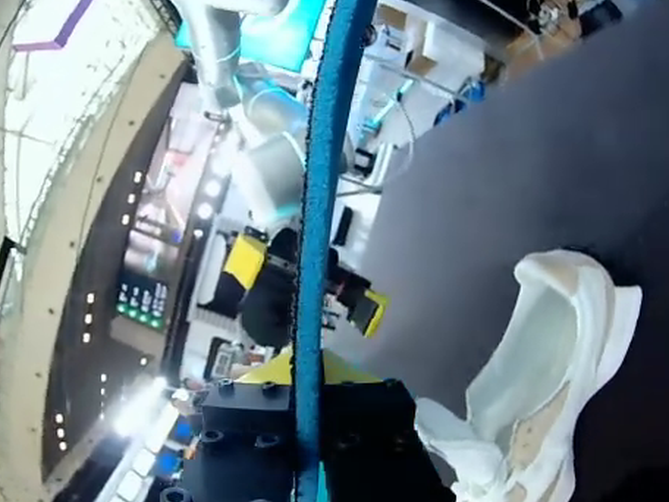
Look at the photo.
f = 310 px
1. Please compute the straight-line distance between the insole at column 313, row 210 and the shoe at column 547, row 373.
Just about 0.234 meters.
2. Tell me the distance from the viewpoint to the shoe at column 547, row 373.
It's roughly 0.185 meters from the lens.
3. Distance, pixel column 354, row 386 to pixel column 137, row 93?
That's roughly 6.538 meters.
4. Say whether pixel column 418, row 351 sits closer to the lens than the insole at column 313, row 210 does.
No.
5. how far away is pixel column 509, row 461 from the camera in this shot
Estimated at 0.141 meters.
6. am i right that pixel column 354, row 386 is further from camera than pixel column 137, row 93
No.
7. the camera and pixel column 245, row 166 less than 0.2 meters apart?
No.
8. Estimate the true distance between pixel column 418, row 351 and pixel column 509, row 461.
Somewhere around 0.369 meters.
